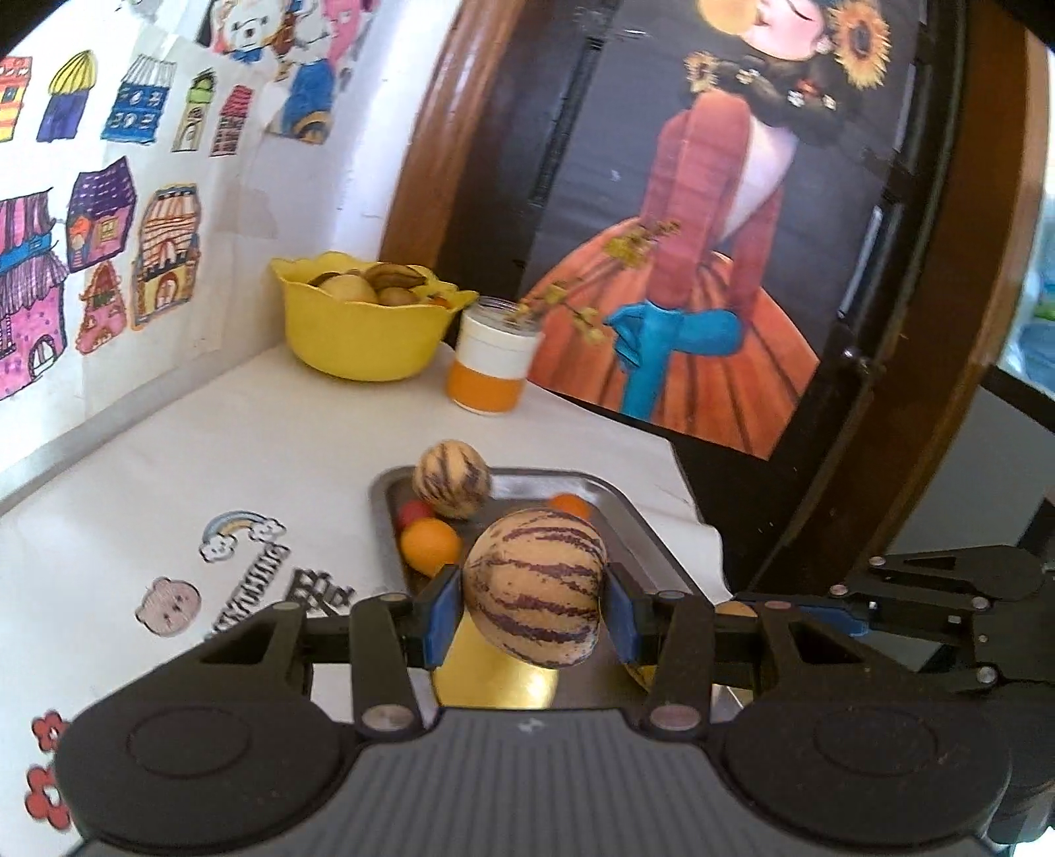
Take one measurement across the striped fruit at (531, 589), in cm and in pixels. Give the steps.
Real span ≈ 4.8 cm
Edge pixels: (525, 660), (540, 509)
Span in the image = √((540 − 525)² + (660 − 509)²) = 152 px
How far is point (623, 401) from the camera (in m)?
0.886
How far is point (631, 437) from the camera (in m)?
0.573
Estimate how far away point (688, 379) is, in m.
0.863
